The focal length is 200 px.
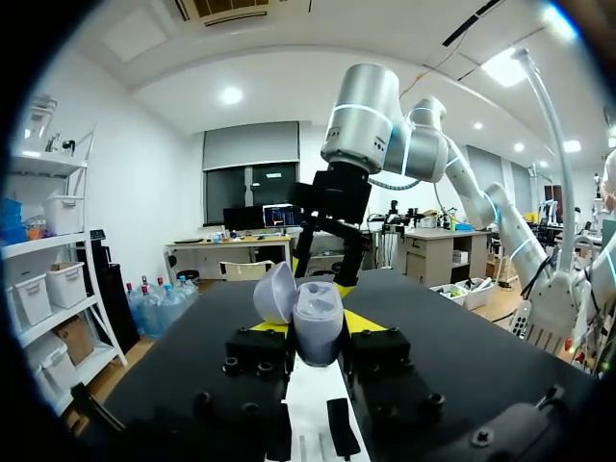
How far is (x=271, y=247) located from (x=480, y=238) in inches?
97.75

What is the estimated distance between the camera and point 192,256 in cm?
262.1

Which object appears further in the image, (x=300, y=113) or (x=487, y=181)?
(x=487, y=181)

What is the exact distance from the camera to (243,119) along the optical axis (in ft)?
8.12

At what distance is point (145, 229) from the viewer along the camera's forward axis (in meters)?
1.70

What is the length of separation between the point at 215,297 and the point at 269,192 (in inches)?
100.53

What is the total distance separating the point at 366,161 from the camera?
0.830ft

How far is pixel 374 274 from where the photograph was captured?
2.305 feet

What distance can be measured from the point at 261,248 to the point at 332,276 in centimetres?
190.0

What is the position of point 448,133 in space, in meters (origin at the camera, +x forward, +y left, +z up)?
(2.682, -2.290, 1.785)

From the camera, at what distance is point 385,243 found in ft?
8.23

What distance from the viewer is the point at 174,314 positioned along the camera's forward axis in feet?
4.08

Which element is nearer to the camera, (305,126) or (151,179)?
(151,179)

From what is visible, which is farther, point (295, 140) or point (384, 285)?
point (295, 140)

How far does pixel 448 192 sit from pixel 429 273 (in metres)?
2.09

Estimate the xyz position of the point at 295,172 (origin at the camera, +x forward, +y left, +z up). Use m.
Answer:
(2.915, 0.334, 0.929)

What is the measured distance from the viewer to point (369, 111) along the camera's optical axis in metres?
0.23

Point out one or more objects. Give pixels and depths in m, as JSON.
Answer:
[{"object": "case", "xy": [318, 326], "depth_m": 0.090}]
